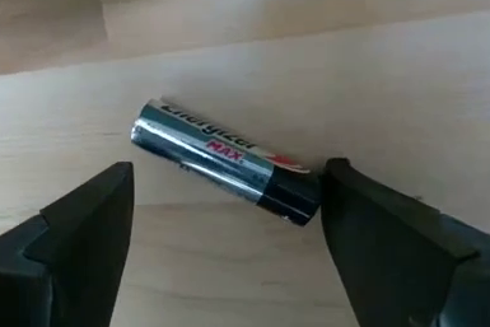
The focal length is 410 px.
Question: What's the camera's distance to the silver-and-black battery?
Answer: ~9.5 cm.

Question: How much is the width of the silver-and-black battery?
Answer: ~1.2 cm.

Question: Length of the silver-and-black battery (longest side)?
Answer: ~4.7 cm.

